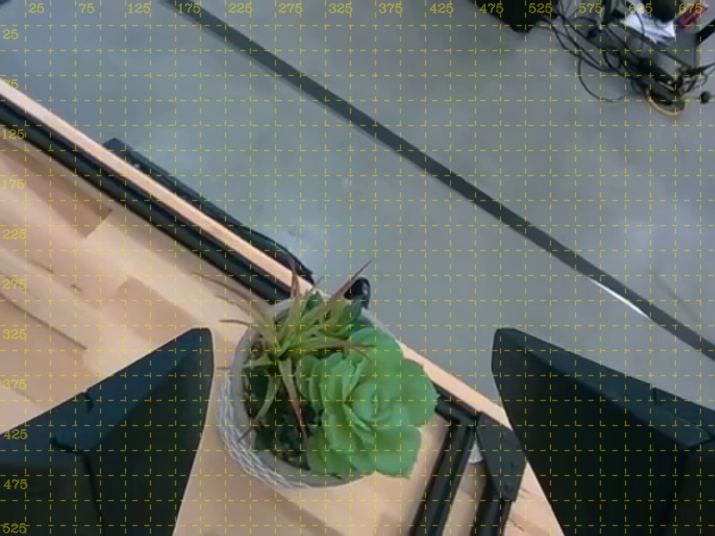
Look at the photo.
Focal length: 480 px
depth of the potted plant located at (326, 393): 1.0 feet.
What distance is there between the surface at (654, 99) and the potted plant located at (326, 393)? 10.2 feet.
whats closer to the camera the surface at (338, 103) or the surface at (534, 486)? The surface at (534, 486).
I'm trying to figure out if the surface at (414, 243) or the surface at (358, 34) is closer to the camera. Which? The surface at (414, 243).
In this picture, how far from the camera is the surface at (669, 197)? 8.0 feet.
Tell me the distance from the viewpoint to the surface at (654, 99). 9.0 feet.
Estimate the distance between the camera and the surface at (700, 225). 7.9 feet.
